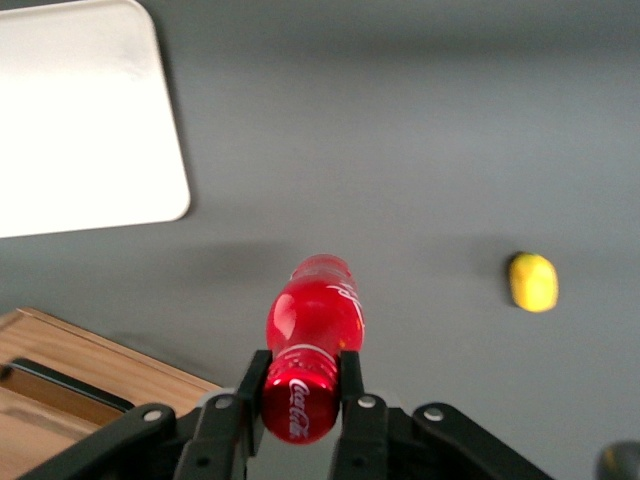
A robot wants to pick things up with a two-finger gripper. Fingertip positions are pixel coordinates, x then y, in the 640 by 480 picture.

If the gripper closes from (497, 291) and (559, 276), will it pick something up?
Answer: Yes

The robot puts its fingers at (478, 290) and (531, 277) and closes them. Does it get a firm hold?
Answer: No

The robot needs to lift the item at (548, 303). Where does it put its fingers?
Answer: [[518, 308], [544, 249]]

